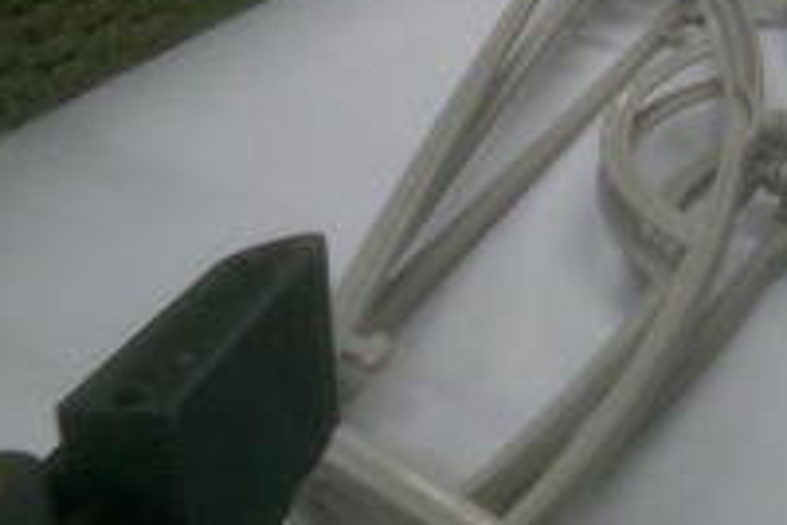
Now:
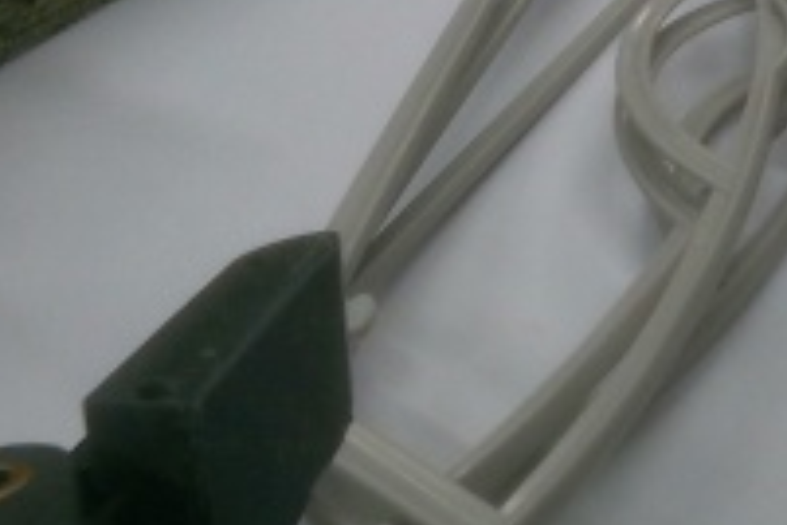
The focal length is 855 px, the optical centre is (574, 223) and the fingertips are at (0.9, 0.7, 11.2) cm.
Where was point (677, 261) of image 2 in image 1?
[656, 311]
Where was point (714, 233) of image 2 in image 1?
[689, 287]
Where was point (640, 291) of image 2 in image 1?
[622, 337]
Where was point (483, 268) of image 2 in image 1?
[478, 319]
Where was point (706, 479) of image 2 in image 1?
[684, 506]
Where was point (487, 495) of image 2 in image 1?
[492, 507]
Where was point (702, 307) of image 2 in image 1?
[677, 354]
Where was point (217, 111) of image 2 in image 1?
[223, 173]
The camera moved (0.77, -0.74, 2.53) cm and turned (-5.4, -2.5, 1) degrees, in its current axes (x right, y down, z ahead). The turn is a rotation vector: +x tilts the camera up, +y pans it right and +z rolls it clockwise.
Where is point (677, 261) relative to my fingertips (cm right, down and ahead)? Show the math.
In image 1: (656, 311)
Lens distortion: small
Corrected for the turn = (656, 311) rotated by (5.4, 2.5, -1) degrees = (694, 229)
Shift in y = 229 - 261 = -32 px
Pixels from centre = 229 - 223 = 6 px
Depth = (focal length * move down - pixels from centre * move ahead) / shift = (855 * (-0.74) - 6 * 2.53) / (-32) = (-632.7 - 15.18) / (-32) = -647.88 / (-32) = 20.2 cm
Right of the camera = (x - centre x) * depth / focal length = (677 - 574) * 20.2 / 855 = 2.4 cm
Down from the camera = (y - centre y) * depth / focal length = (261 - 223) * 20.2 / 855 = 0.9 cm
From the fingertips = (right, down, depth) - fingertips = (2.4, 0.9, 20.2) - (0.9, 0.7, 11.2) = (1.5, 0.2, 9.0) cm
Is that point where the fingertips would close? no
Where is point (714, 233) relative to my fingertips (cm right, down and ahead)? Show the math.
In image 1: (689, 287)
Lens distortion: small
Corrected for the turn = (689, 287) rotated by (5.4, 2.5, -1) degrees = (727, 204)
Shift in y = 204 - 233 = -29 px
Pixels from centre = 204 - 223 = -19 px
Depth = (focal length * move down - pixels from centre * move ahead) / shift = (855 * (-0.74) - (-19) * 2.53) / (-29) = (-632.7 - (-48.07)) / (-29) = -584.63 / (-29) = 20.2 cm
Right of the camera = (x - centre x) * depth / focal length = (714 - 574) * 20.2 / 855 = 3.3 cm
Down from the camera = (y - centre y) * depth / focal length = (233 - 223) * 20.2 / 855 = 0.2 cm
From the fingertips = (right, down, depth) - fingertips = (3.3, 0.2, 20.2) - (0.9, 0.7, 11.2) = (2.4, -0.5, 9.0) cm
Is that point where the fingertips would close? no
